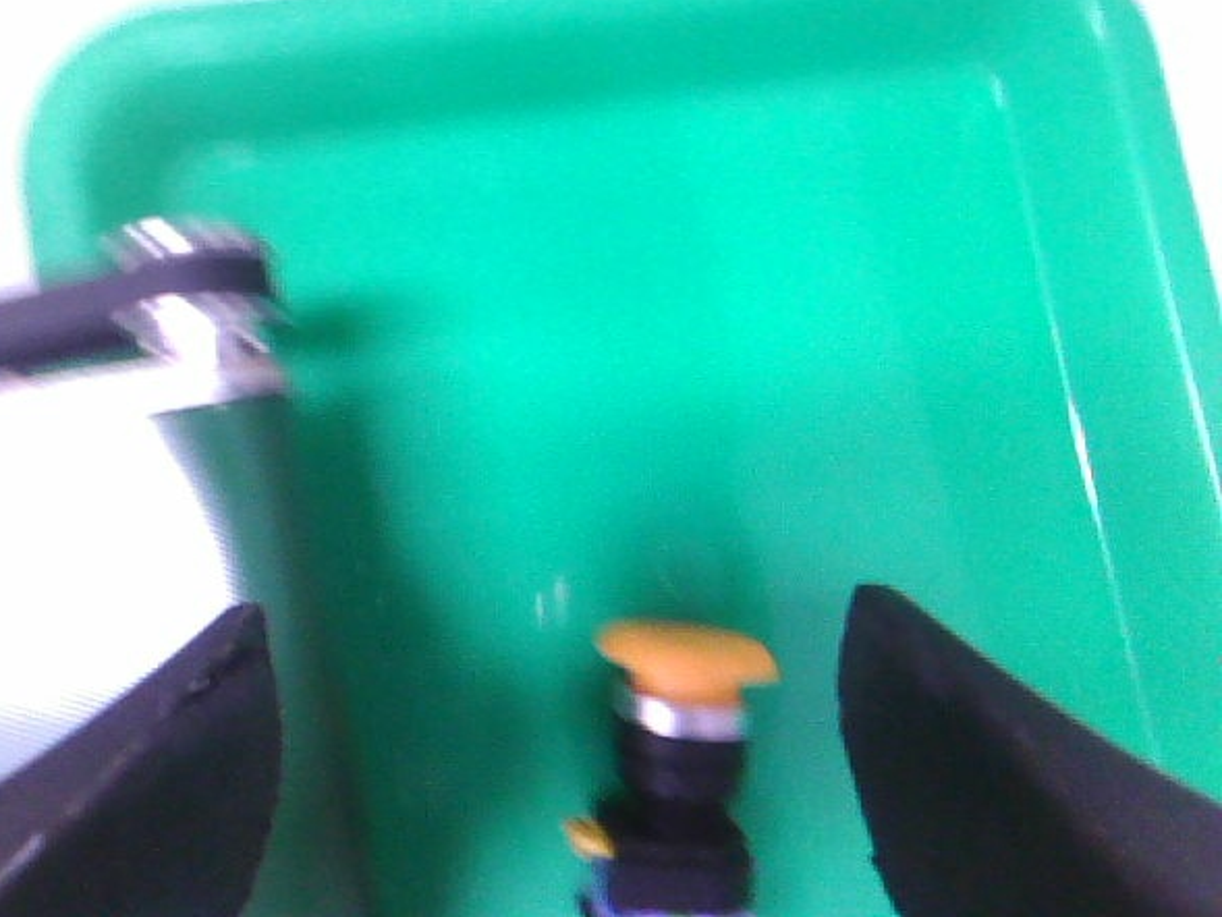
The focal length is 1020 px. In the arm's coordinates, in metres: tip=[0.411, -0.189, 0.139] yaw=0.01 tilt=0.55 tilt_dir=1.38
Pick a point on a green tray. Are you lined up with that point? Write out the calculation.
Green tray: pixel (731, 289)
Where the gripper would land: (510, 627)
Offset right in the image ≈ 0.057 m
Offset up in the image ≈ 0.081 m
Image right, in the arm's axes = (cos(yaw), sin(yaw)) = (cos(0.01), sin(0.01)) = (1.000, 0.010)
Image up, in the arm's axes = (-sin(yaw), cos(yaw)) = (-0.010, 1.000)
Move = offset right × image right + offset up × image up = 0.057 × (1.000, 0.010) + 0.081 × (-0.010, 1.000) = (0.056, 0.082) m
Goal = tip + move = (0.411, -0.189) + (0.056, 0.082) = (0.467, -0.107) m
Distance to move = √(0.056² + 0.082²) = 0.099 m
Lined up (within 0.02 m)? 0.099 ≥ 0.02, so no
